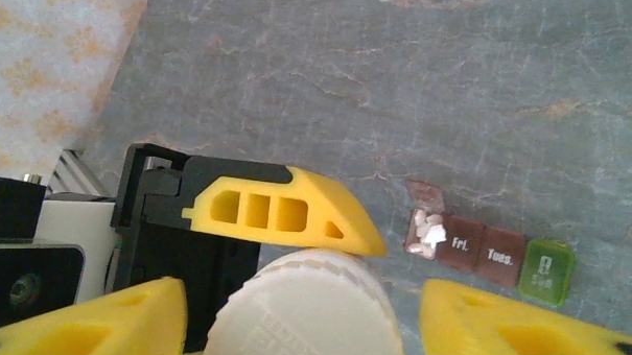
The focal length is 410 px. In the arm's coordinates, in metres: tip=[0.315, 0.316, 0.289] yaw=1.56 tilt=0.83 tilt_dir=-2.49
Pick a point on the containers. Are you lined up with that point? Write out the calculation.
Containers: pixel (486, 258)
Going straight down, the gripper lands at: (303, 298)
Gap right in the image ≈ -0.005 m, ignoring height (the point only appears right of the landing spot because of the viewpoint)
Gap up in the image ≈ -0.013 m, ignoring height (the point only appears above the landing spot because of the viewpoint)
Image right, in the arm's axes = (cos(yaw), sin(yaw)) = (cos(1.56), sin(1.56)) = (0.011, 1.000)
Image up, in the arm's axes = (-sin(yaw), cos(yaw)) = (-1.000, 0.011)
Move = gap right × image right + gap up × image up = -0.005 × (0.011, 1.000) + (-0.013) × (-1.000, 0.011) = (0.013, -0.005) m
Goal = tip + move = (0.315, 0.316) + (0.013, -0.005) = (0.328, 0.311) m
Length of the move = √(0.013² + (-0.005)²) = 0.014 m
Lined up (within 0.02 m)? 0.014 < 0.02, so yes
